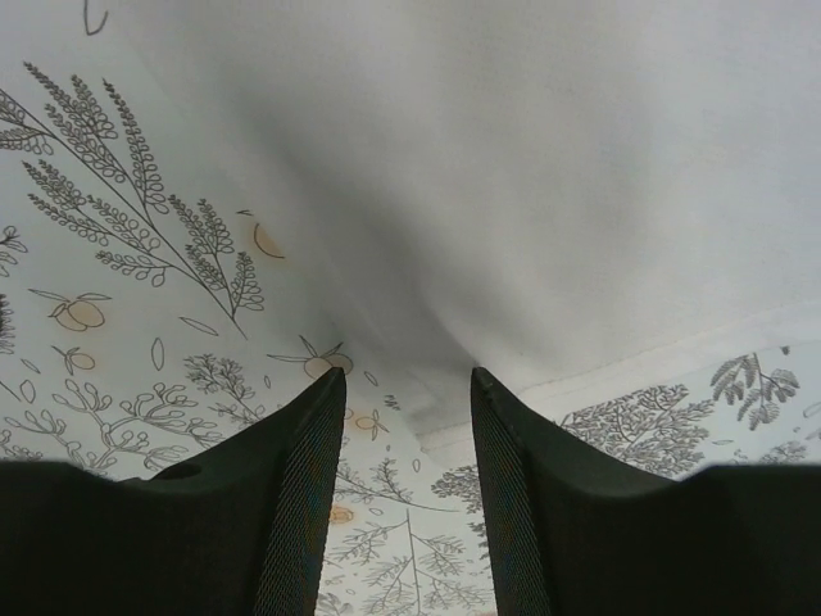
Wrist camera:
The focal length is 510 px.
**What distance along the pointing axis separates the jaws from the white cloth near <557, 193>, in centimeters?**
Approximately 1.6 centimeters.

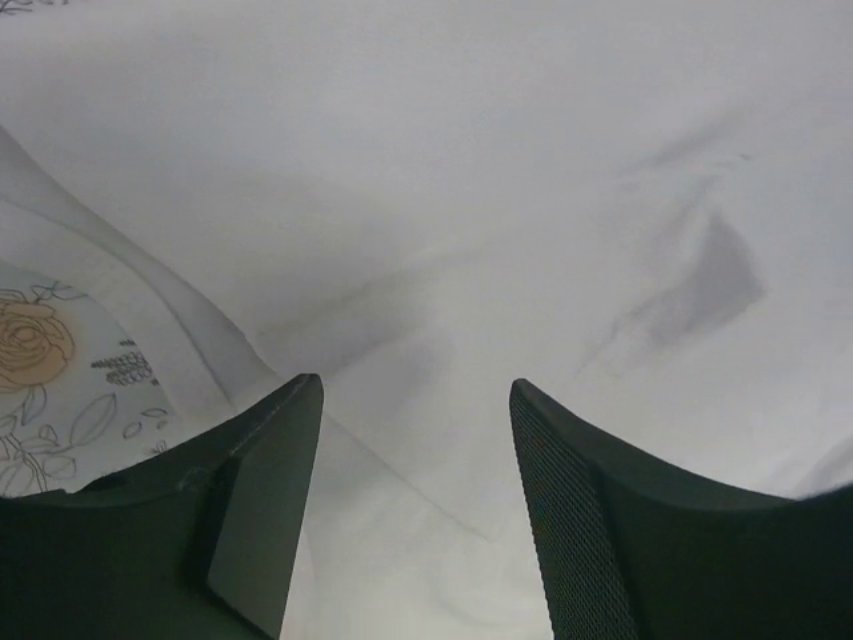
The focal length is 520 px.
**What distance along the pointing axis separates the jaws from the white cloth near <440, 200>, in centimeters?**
Approximately 5.9 centimeters.

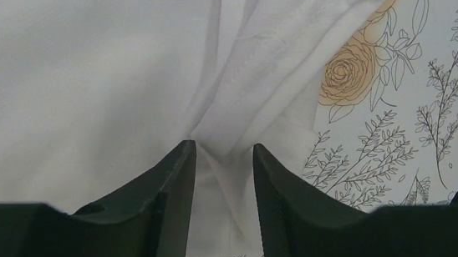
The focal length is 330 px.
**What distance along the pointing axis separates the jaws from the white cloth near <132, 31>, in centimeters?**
Approximately 3.5 centimeters.

